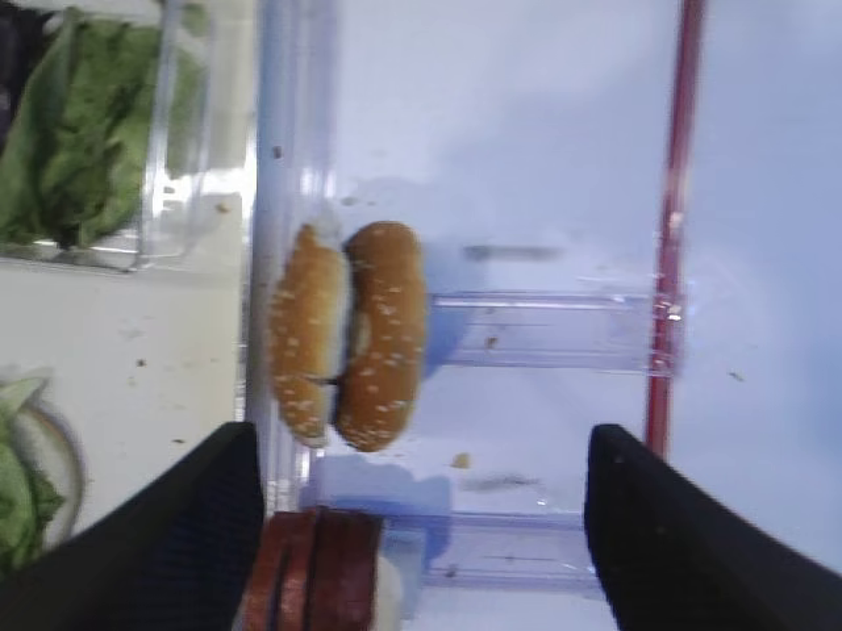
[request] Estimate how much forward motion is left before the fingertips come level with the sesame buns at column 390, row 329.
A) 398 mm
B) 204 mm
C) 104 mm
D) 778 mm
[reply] C)
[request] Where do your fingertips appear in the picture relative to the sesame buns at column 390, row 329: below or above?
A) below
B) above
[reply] A)
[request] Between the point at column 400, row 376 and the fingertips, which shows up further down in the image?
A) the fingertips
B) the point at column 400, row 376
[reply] A)
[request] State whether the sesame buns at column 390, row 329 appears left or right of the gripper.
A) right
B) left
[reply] B)
